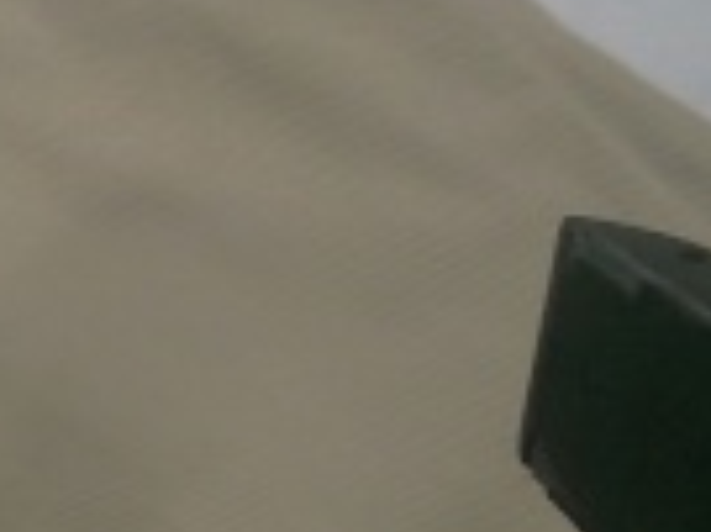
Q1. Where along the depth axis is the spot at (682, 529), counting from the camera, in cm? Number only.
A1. 9.9

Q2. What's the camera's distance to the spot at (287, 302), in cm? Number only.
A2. 17.2

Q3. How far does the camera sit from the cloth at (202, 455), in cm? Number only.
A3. 15.6

